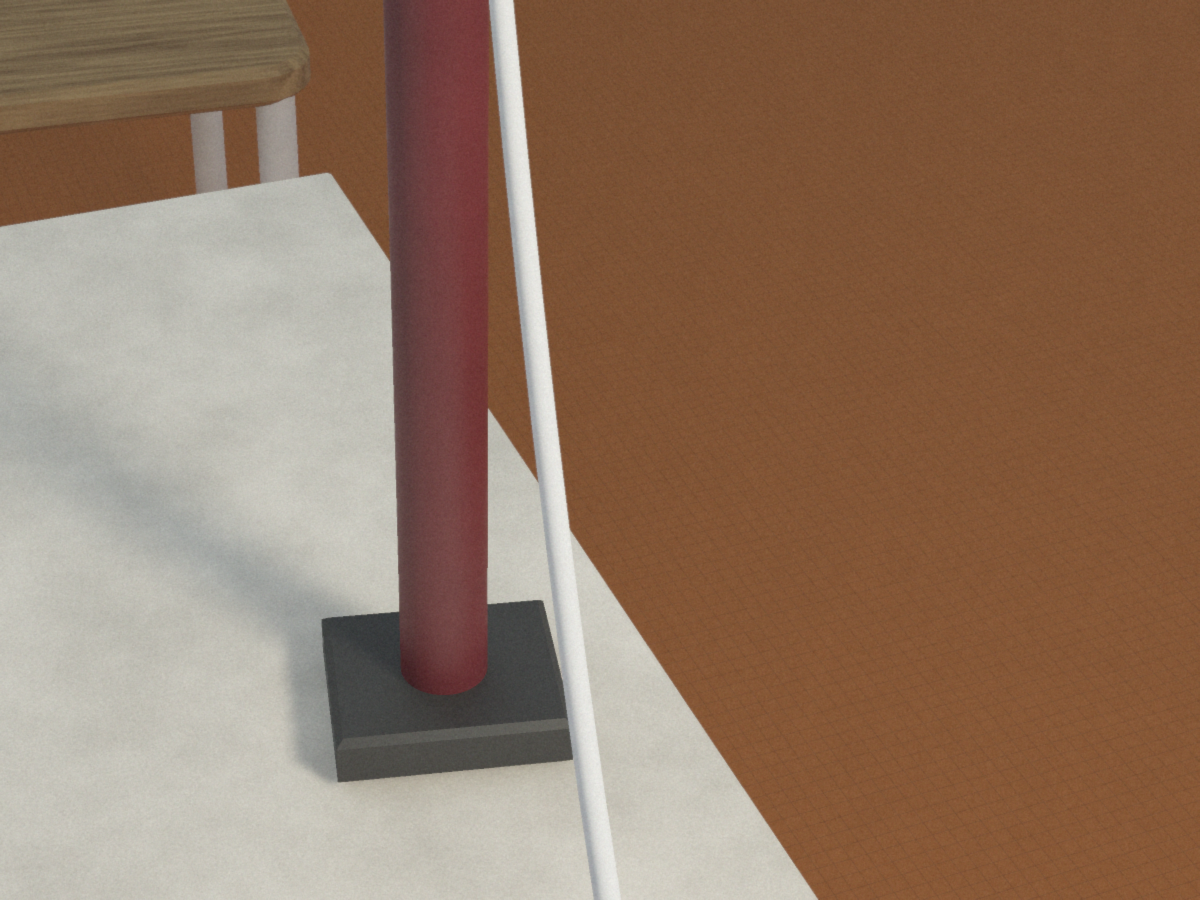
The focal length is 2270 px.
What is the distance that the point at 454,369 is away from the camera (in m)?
0.535

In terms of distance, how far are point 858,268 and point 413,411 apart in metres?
1.786

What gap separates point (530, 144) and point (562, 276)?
28.5 centimetres

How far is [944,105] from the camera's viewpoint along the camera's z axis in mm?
2604

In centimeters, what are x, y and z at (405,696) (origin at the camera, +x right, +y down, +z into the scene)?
(-5.1, 6.4, 59.1)

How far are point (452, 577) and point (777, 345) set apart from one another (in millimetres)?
1618

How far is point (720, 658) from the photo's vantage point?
178.7 centimetres

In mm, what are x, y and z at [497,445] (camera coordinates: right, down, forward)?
(-32, -1, 713)

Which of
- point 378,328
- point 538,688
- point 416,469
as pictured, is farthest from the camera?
point 378,328

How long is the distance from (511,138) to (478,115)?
12.5 cm

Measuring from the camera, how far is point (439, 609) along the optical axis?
22.64 inches

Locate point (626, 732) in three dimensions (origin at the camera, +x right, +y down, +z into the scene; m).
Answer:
(0.007, 0.075, 0.605)

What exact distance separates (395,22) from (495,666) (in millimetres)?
189

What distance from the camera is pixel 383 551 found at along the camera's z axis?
666 millimetres

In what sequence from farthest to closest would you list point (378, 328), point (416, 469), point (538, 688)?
point (378, 328) > point (538, 688) > point (416, 469)

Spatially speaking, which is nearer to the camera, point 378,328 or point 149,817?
point 149,817

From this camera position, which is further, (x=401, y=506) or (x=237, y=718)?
(x=237, y=718)

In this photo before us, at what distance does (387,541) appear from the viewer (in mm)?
670

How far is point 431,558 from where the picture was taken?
566mm

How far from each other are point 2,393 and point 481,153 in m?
0.279

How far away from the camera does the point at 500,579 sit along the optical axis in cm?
65.7

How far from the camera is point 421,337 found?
0.529 metres
